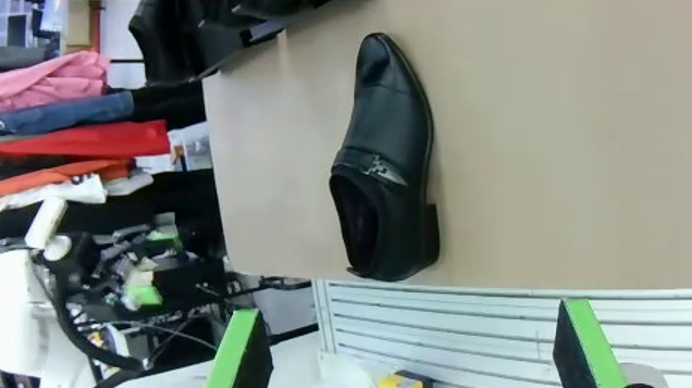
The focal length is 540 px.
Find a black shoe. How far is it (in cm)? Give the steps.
Pixel: (381, 166)
Opposite edges: (375, 35), (388, 279)
Size in the image = √((388 − 375)² + (279 − 35)²) = 244 px
Actual size ≈ 26.8 cm
Distance = focal length × actual size / size in the image = 540 × 26.8 / 244 = 59.3 cm
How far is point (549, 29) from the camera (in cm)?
47.2
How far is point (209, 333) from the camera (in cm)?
323.7
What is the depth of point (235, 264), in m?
1.005
